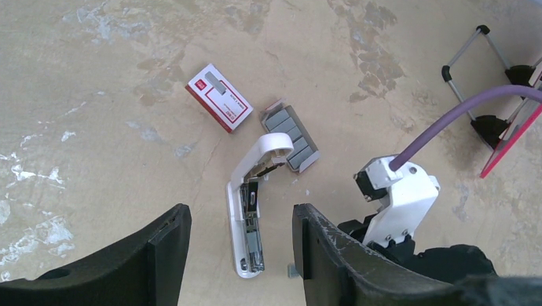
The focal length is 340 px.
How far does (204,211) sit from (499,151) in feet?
1.363

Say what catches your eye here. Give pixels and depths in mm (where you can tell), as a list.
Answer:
- red-and-white sleeve (218, 96): 359 mm
- staples (291, 136)
- stapler (249, 226): 343 mm

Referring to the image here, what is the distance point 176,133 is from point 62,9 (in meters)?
0.161

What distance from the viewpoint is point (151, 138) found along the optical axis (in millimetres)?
340

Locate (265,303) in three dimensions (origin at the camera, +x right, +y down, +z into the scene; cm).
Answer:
(-0.7, 16.4, 36.7)

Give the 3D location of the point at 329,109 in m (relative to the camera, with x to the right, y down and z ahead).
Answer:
(0.075, -0.056, 0.439)

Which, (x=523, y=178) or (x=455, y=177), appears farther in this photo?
(x=523, y=178)

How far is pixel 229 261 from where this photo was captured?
1.169ft

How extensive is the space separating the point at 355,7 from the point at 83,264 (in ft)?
1.628

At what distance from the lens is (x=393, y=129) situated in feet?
1.584

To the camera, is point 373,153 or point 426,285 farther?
point 373,153

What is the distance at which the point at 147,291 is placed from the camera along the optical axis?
3.44 inches

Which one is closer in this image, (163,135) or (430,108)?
(163,135)

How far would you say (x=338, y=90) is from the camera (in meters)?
0.449

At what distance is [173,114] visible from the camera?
352mm

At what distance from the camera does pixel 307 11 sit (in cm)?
44.6

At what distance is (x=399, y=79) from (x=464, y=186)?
198 millimetres

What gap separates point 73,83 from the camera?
31.5 cm
